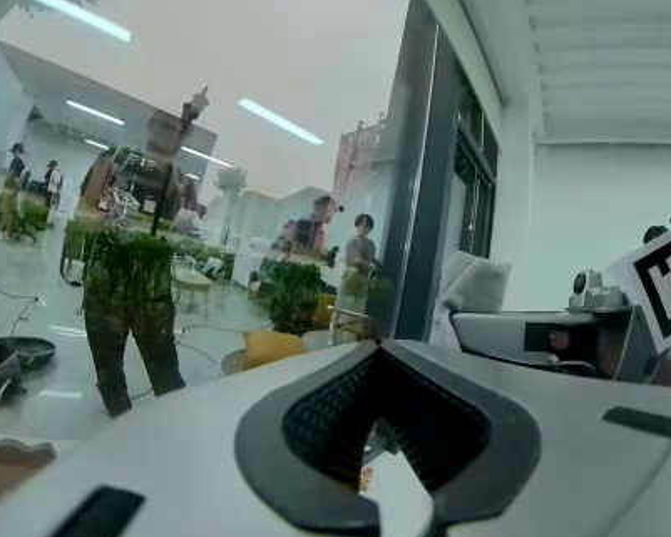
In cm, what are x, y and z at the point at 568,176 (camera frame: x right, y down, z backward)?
(242.5, -87.6, -186.4)

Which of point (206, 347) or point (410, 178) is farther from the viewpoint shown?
point (410, 178)

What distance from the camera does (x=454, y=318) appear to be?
6.46 inches

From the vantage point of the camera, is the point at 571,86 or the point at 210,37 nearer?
the point at 210,37

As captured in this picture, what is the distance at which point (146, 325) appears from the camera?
19.65 inches

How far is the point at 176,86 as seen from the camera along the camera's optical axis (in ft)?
1.655

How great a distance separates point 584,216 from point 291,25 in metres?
2.949

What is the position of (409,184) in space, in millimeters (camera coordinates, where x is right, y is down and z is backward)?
(301, -342, -967)

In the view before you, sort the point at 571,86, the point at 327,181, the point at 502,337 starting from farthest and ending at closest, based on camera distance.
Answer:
the point at 571,86 > the point at 327,181 > the point at 502,337

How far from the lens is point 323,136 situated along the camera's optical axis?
0.823 metres

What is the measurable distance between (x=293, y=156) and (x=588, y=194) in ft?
9.493

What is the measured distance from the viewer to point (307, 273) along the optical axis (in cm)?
80.9

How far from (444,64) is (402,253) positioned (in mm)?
941

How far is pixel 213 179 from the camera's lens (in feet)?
2.023

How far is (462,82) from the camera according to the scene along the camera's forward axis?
90.8 centimetres

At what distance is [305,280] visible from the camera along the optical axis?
804mm

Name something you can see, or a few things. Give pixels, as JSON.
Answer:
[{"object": "glass", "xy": [136, 134]}]

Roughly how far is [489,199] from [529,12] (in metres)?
1.325
